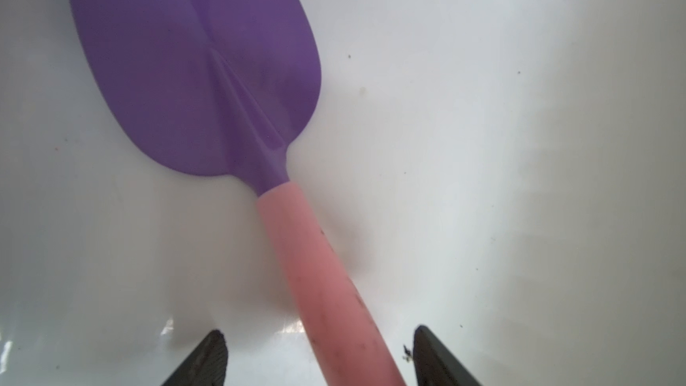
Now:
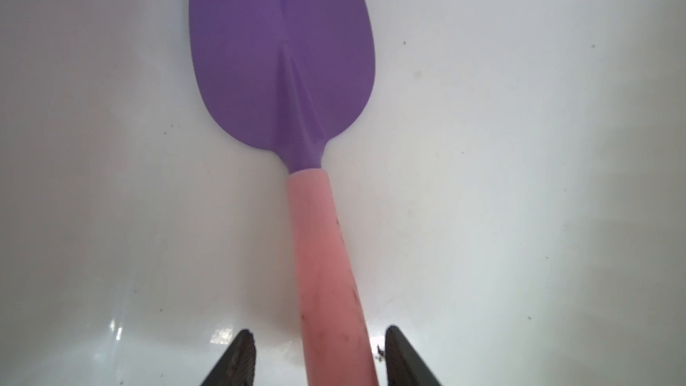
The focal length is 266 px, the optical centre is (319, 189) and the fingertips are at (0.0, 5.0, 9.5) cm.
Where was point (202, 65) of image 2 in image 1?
[113, 83]
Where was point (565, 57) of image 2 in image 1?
[496, 80]
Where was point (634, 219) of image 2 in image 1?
[549, 234]
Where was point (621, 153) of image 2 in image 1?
[539, 173]
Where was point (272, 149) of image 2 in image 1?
[229, 173]
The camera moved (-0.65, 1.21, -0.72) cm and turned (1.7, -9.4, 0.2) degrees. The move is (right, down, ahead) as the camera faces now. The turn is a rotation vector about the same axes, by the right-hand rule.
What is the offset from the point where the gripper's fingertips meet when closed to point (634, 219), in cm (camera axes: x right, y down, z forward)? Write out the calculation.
Match in image 1: (549, 234)
Lens distortion: small
Without the rotation = (549, 234) rotated by (-1.7, 9.4, -0.2) degrees = (641, 250)
Shift in y = 250 - 219 = 31 px
Pixels from centre = 250 - 189 = 61 px
Depth = (focal length * move down - pixels from centre * move ahead) / shift = (266 * 1.21 - 61 * (-0.72)) / 31 = (321.86 - (-43.92)) / 31 = 365.78 / 31 = 11.8 cm
Right of the camera = (x - centre x) * depth / focal length = (634 - 319) * 11.8 / 266 = 14.0 cm
Down from the camera = (y - centre y) * depth / focal length = (219 - 189) * 11.8 / 266 = 1.3 cm
From the fingertips = (right, down, depth) - fingertips = (14.0, 1.3, 11.8) - (0.0, 5.0, 9.5) = (14.0, -3.7, 2.3) cm
Between the fingers? no
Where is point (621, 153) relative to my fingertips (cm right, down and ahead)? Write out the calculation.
Match in image 1: (539, 173)
Lens distortion: small
Without the rotation = (539, 173) rotated by (-1.7, 9.4, -0.2) degrees = (624, 178)
Shift in y = 178 - 153 = 25 px
Pixels from centre = 178 - 189 = -11 px
Depth = (focal length * move down - pixels from centre * move ahead) / shift = (266 * 1.21 - (-11) * (-0.72)) / 25 = (321.86 - 7.92) / 25 = 313.94 / 25 = 12.6 cm
Right of the camera = (x - centre x) * depth / focal length = (621 - 319) * 12.6 / 266 = 14.3 cm
Down from the camera = (y - centre y) * depth / focal length = (153 - 189) * 12.6 / 266 = -1.7 cm
From the fingertips = (right, down, depth) - fingertips = (14.3, -1.7, 12.6) - (0.0, 5.0, 9.5) = (14.3, -6.7, 3.1) cm
Between the fingers? no
